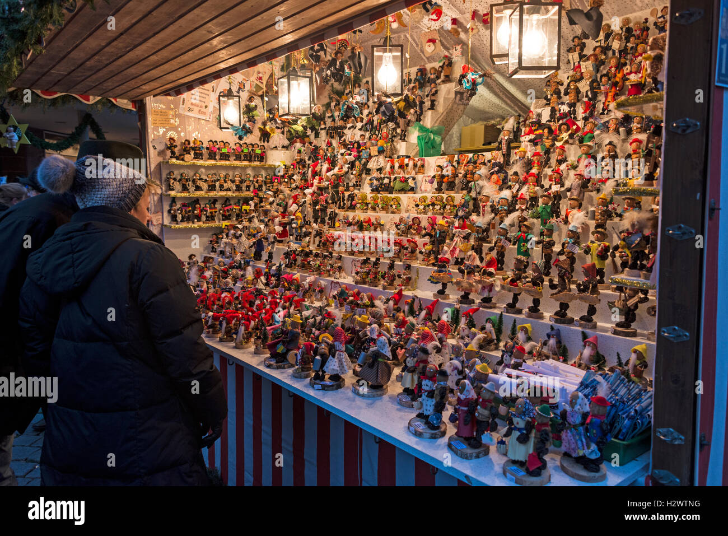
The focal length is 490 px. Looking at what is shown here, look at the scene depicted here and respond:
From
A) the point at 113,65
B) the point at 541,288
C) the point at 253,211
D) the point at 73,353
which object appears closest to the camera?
the point at 73,353

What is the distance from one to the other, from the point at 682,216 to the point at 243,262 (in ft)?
17.1

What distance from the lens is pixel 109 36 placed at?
3752 millimetres

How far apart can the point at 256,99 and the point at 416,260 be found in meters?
6.26

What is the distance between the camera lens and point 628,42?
15.1 feet

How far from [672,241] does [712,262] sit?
15 centimetres

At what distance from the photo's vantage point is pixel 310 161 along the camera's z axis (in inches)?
346

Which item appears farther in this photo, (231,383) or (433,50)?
(433,50)

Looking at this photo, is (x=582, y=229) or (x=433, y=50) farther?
(x=433, y=50)

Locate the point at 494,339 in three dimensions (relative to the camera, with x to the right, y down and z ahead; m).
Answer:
(0.85, 0.46, 3.17)

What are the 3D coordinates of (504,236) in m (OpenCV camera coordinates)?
(1.19, -0.26, 4.13)

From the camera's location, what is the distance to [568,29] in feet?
22.1

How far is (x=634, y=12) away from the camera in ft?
19.1

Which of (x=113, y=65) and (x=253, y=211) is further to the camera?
(x=253, y=211)

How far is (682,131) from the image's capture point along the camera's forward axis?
68.4 inches

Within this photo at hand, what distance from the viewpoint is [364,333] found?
9.44 feet

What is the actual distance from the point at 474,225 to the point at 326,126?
17.6 feet

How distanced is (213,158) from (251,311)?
19.6ft

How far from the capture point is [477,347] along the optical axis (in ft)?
9.02

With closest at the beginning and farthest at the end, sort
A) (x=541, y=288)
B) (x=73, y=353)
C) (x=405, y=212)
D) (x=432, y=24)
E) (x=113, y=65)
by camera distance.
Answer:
(x=73, y=353), (x=541, y=288), (x=113, y=65), (x=405, y=212), (x=432, y=24)

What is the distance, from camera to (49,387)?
1.82 meters

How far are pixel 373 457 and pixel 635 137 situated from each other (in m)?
2.84

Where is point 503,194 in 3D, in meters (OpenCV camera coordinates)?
(1.26, -0.66, 4.40)
